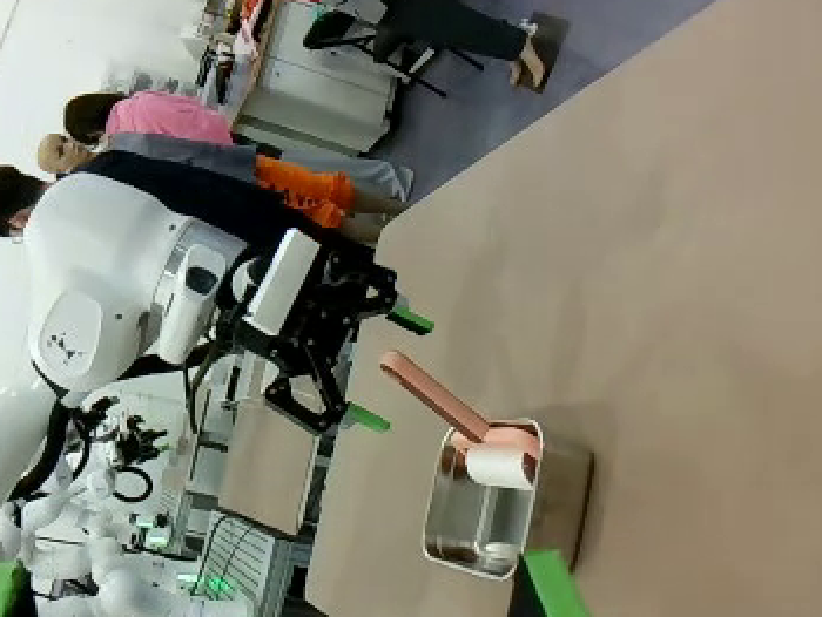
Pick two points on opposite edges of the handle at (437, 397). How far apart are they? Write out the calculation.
Real span ≈ 10.6 cm
Opposite edges: (384, 354), (484, 435)
Span in pixels = sqrt((484 - 384)^2 + (435 - 354)^2) = 129 px
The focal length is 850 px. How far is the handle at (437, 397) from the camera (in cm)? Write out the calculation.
Distance = focal length * real span / span in pixels = 850 * 10.6 / 129 = 69.8 cm
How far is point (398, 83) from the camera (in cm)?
416.2
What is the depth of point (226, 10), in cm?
510.9
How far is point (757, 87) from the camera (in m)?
0.528
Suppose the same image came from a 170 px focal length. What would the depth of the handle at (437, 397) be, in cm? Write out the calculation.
Distance = focal length * real span / span in pixels = 170 * 10.6 / 129 = 14.0 cm
